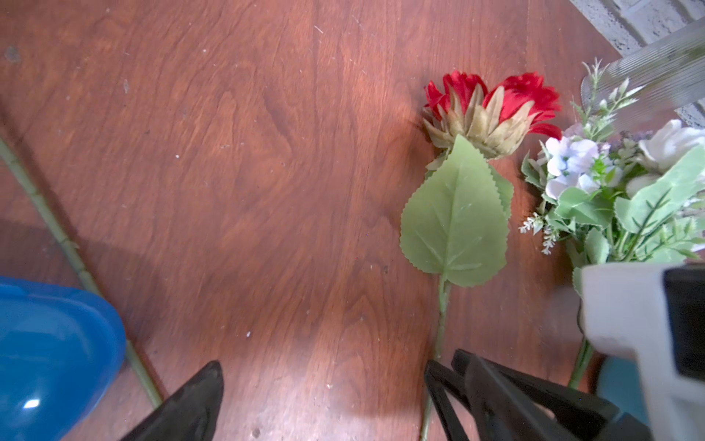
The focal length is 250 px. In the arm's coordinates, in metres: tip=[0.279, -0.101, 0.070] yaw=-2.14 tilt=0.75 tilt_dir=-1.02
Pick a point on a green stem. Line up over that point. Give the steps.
Green stem: pixel (55, 228)
Spot straight below the gripper: (304, 340)
Gap right in the image ~ -0.118 m
Gap up in the image ~ 0.055 m
Image right, in the arm's axes = (cos(yaw), sin(yaw)) = (cos(-2.14), sin(-2.14)) = (-0.539, -0.842)
Image up, in the arm's axes = (-sin(yaw), cos(yaw)) = (0.842, -0.539)
Move = gap right * image right + gap up * image up = -0.118 * (-0.539, -0.842) + 0.055 * (0.842, -0.539) = (0.110, 0.070) m
New position = tip + move = (0.279, -0.101) + (0.110, 0.070) = (0.389, -0.031) m
Distance to move = sqrt(0.110**2 + 0.070**2) = 0.130 m
Lined up before the move (within 0.02 m)? 0.130 >= 0.02, so no
